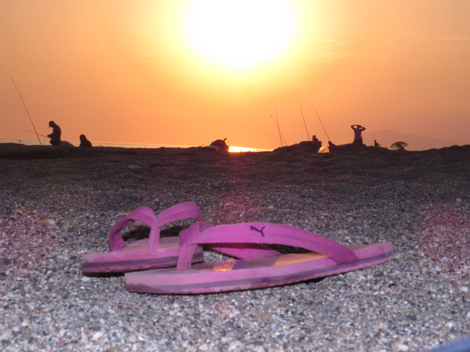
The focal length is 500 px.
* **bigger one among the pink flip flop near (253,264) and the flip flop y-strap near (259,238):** The pink flip flop.
